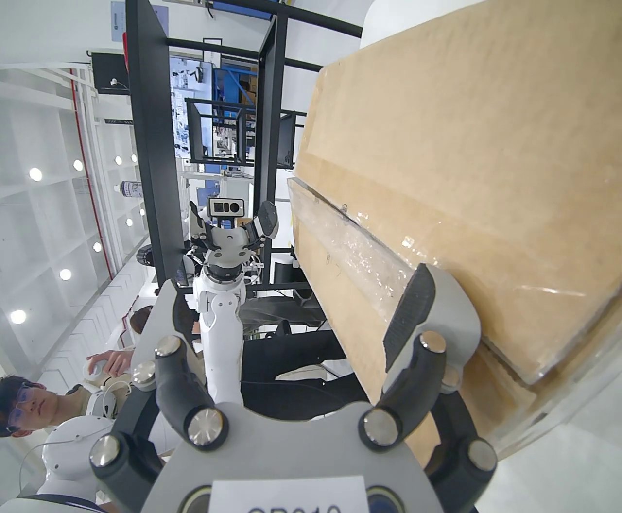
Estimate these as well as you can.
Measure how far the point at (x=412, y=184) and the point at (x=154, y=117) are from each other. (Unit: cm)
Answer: 75.8
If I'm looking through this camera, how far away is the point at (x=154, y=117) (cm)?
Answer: 61.0
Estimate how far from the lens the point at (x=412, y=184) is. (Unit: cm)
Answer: 11.1
